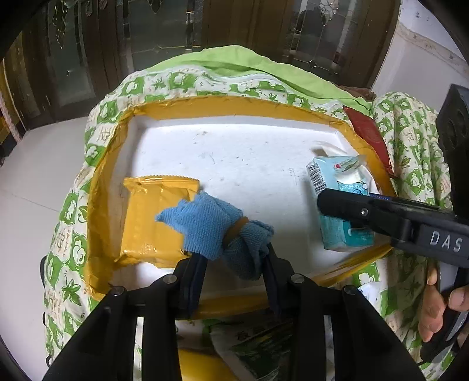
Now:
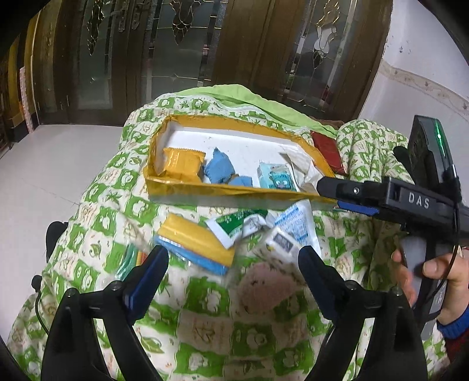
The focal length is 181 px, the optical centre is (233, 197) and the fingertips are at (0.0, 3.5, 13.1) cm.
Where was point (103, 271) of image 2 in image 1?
out of view
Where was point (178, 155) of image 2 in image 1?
[144, 199]
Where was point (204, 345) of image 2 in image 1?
out of view
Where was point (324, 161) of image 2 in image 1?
[379, 160]
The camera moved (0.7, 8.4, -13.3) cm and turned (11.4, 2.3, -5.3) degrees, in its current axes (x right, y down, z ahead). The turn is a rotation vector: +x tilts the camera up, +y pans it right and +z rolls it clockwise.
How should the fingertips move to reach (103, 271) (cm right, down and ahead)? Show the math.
In image 1: out of view, so can't triangulate
Depth by eye ≈ 14.1 cm
Right of the camera ≈ -13.7 cm
Down from the camera ≈ 7.8 cm
Offset = (right, down, depth) − fingertips = (-13.7, 7.8, 14.1) − (0.0, 3.5, 13.1) = (-13.7, 4.3, 1.0) cm
Between the fingers? no
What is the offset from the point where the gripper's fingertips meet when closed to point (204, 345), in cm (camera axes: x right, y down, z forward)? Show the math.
In image 1: out of view, so can't triangulate
Depth by eye ≈ 11.6 cm
Right of the camera ≈ -2.6 cm
Down from the camera ≈ 12.9 cm
Offset = (right, down, depth) − fingertips = (-2.6, 12.9, 11.6) − (0.0, 3.5, 13.1) = (-2.6, 9.4, -1.5) cm
Between the fingers? no
